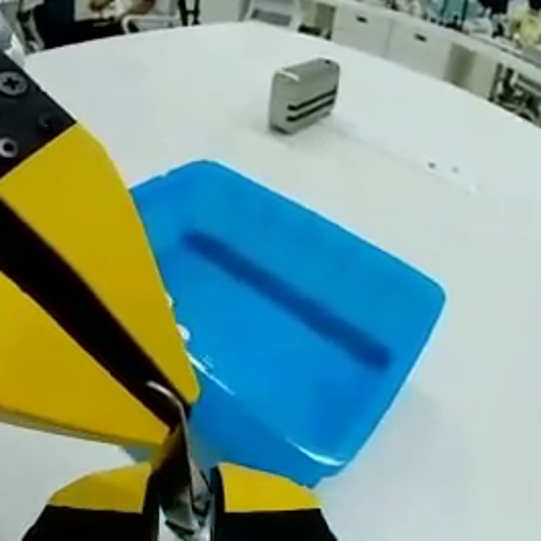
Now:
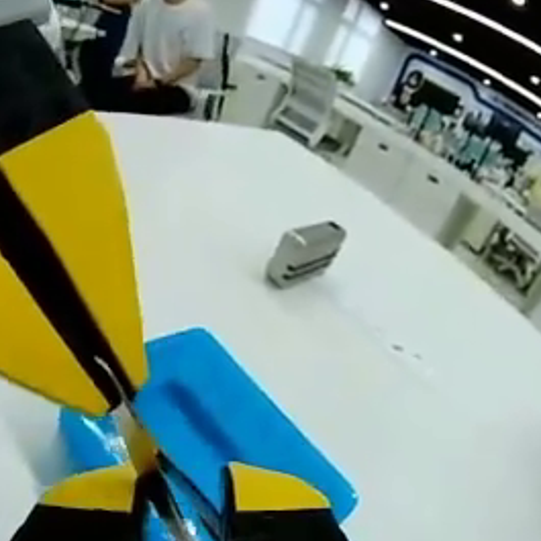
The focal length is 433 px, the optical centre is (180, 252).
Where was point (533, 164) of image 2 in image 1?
[515, 8]
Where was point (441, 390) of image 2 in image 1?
[493, 199]
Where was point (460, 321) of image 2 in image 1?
[488, 139]
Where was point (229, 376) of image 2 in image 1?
[249, 199]
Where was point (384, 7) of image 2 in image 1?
out of view
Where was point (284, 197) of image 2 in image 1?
[270, 65]
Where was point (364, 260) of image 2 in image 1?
[370, 100]
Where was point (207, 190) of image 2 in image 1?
[187, 75]
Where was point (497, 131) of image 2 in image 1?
out of view
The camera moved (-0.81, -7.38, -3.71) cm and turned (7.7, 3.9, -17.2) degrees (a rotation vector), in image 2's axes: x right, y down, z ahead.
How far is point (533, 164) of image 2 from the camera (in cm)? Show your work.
In image 1: (515, 8)
Lens distortion: too large to triangulate
Estimated depth ≈ 354.3 cm
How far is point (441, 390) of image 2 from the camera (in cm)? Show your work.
In image 1: (493, 199)
Lens distortion: too large to triangulate
Estimated depth ≈ 43.1 cm
